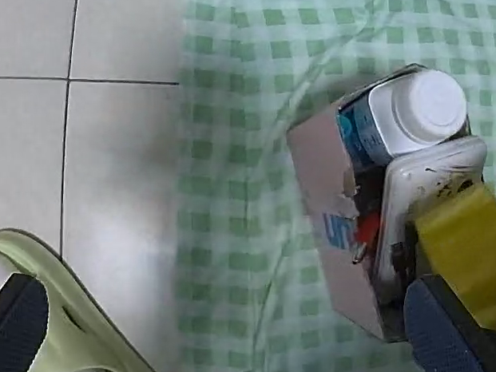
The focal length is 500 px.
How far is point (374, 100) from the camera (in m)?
0.29
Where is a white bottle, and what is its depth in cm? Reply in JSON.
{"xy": [420, 109], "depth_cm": 26.2}
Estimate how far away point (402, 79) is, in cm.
27.3
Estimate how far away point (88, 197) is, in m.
0.39
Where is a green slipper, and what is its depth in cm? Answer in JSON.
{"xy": [83, 340], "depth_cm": 34.1}
